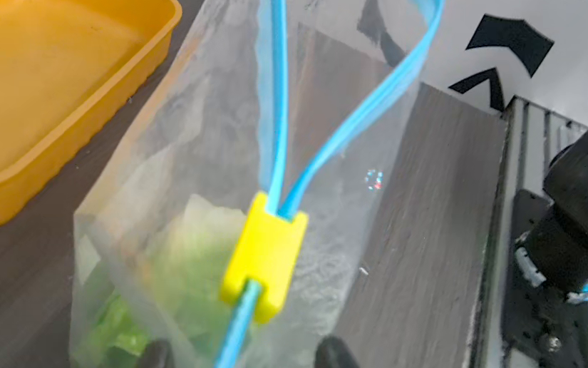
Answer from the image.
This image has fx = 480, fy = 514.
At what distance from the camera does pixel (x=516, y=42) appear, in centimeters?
69.6
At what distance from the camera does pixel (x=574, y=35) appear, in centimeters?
66.3
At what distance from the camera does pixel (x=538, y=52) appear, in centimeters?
69.3
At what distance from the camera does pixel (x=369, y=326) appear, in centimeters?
42.2
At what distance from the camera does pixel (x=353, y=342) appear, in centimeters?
40.9
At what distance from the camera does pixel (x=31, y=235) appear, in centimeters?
37.3
